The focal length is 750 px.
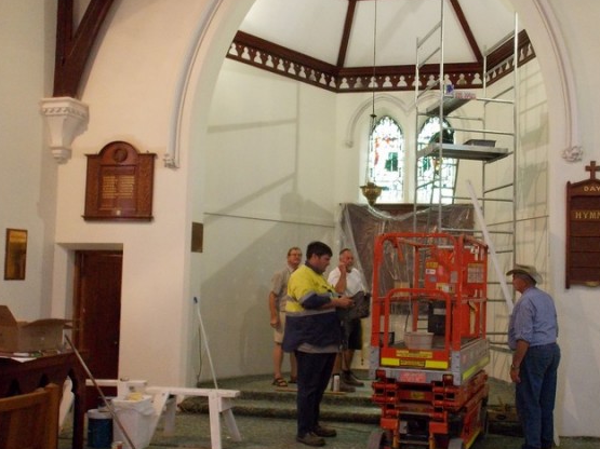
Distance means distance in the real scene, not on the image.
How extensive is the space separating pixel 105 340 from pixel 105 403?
9.45 ft

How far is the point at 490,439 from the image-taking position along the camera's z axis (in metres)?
6.42

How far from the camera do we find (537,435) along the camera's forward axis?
18.2ft

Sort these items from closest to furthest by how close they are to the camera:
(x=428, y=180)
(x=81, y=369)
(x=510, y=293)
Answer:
(x=81, y=369) < (x=510, y=293) < (x=428, y=180)

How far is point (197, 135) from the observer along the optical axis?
26.9 feet

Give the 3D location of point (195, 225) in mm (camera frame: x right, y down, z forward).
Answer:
(-1083, 8, 8119)

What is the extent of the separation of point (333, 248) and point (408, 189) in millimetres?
1491

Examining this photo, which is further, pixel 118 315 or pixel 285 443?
pixel 118 315

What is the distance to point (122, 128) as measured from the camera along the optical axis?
328 inches

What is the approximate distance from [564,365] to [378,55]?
6.24 metres

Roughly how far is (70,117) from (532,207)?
5342 mm

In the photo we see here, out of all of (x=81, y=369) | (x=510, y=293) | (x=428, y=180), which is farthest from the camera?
(x=428, y=180)

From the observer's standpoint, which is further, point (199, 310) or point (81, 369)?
point (199, 310)

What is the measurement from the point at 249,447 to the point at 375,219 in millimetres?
5039

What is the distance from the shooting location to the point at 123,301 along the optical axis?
26.7 feet

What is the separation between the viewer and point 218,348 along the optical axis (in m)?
9.57

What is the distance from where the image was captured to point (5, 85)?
778cm

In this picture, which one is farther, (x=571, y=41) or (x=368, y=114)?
(x=368, y=114)

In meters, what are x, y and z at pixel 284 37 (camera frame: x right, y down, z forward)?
(-0.19, -2.64, 10.75)

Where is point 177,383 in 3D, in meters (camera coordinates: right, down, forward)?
(-1.22, 1.61, 7.79)

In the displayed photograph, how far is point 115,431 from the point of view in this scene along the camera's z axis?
19.9ft

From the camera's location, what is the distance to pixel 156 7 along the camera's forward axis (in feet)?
27.3

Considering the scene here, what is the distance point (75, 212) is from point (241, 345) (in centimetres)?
279
